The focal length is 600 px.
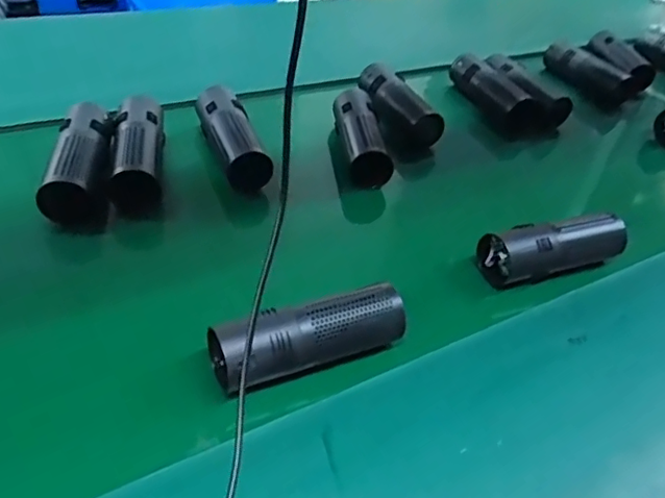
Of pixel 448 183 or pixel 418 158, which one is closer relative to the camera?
pixel 418 158

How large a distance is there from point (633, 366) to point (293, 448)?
31.5 centimetres

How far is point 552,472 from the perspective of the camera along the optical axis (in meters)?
0.459

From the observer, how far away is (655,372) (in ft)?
1.762

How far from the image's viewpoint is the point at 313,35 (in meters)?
2.437

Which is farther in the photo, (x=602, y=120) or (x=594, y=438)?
(x=602, y=120)

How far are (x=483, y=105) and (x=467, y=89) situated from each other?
4.6 centimetres

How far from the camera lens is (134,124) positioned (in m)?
0.702

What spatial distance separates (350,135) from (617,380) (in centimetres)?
42.2

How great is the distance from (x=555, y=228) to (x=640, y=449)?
0.246m

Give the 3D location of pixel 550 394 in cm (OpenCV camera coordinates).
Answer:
(18.7, 12.5, 51.3)

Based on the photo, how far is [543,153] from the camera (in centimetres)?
101.4

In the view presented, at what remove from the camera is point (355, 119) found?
784mm

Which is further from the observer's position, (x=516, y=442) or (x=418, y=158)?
(x=418, y=158)

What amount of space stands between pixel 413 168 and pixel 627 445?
50.3cm

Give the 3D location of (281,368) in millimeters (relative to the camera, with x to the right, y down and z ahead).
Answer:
(-40, 95, 479)

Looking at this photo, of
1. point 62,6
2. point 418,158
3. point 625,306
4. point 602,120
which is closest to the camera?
point 625,306

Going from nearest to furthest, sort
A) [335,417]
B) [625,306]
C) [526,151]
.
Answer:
[335,417], [625,306], [526,151]

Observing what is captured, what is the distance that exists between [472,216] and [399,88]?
0.313 m

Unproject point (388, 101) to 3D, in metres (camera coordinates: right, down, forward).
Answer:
(0.082, -0.217, 0.881)

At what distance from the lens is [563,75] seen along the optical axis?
3.750ft

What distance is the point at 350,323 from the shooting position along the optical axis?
50.9cm

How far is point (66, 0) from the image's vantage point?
1.697m
